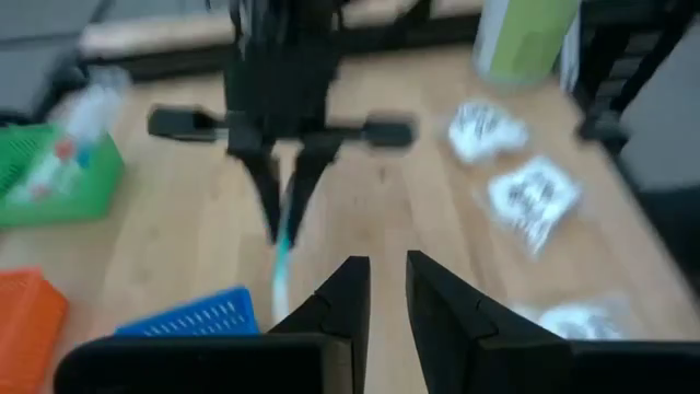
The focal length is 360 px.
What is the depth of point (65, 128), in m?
0.383
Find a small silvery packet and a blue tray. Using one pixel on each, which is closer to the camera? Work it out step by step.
Small silvery packet: pixel (487, 132), depth ≈ 39.4 cm
Blue tray: pixel (220, 315), depth ≈ 29.6 cm
Comparison: 29.6 < 39.4
Answer: blue tray
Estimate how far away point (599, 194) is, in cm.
37.1
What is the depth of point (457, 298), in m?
0.074
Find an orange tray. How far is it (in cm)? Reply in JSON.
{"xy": [33, 304], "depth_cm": 30.1}
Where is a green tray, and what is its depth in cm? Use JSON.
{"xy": [81, 206], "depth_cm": 37.8}
